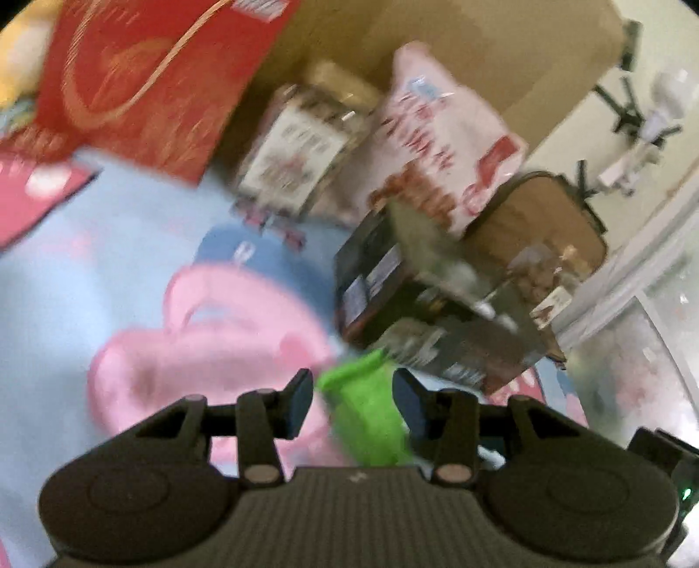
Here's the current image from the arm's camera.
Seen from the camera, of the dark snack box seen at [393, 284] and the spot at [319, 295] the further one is the spot at [319, 295].
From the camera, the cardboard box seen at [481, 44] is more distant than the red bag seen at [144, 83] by 11.2 centimeters.
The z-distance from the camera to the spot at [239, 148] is 29.7 centimeters.
